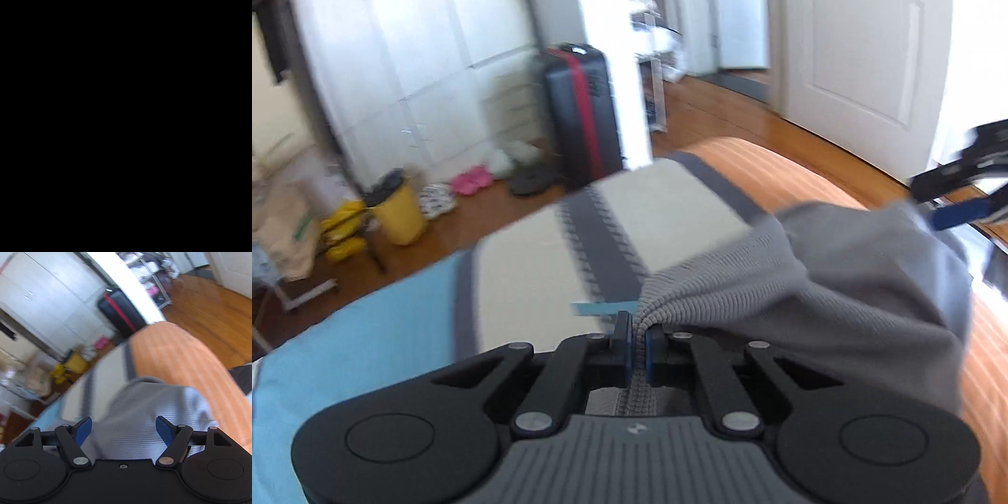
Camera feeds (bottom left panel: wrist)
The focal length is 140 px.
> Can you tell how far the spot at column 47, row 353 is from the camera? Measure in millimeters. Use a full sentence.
The camera sees the spot at column 47, row 353 at a depth of 1744 millimeters.
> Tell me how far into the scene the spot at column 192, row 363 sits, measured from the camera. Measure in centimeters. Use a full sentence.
From the lens, the spot at column 192, row 363 is about 28.6 centimeters away.
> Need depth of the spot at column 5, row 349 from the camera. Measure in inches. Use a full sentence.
The estimated depth of the spot at column 5, row 349 from the camera is 60.9 inches.
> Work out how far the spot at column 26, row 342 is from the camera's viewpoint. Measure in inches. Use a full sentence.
The spot at column 26, row 342 has a depth from the camera of 63.7 inches.
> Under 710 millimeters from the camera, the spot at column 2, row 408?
no
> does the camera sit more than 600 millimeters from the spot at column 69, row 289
yes
